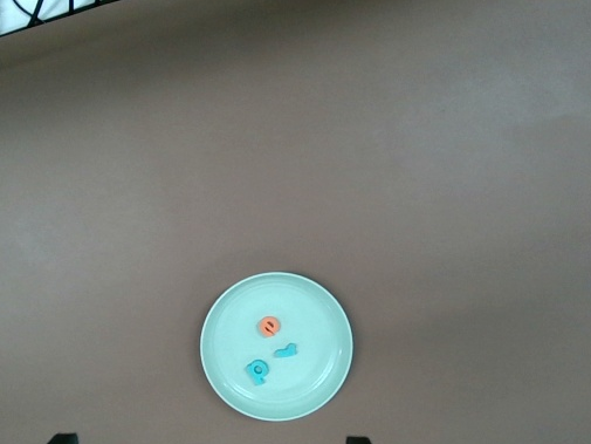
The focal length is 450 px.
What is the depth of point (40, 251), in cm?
60.7
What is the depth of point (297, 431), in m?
0.625
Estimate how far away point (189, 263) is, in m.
0.605
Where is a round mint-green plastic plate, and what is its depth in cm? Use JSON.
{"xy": [302, 380], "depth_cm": 61.4}
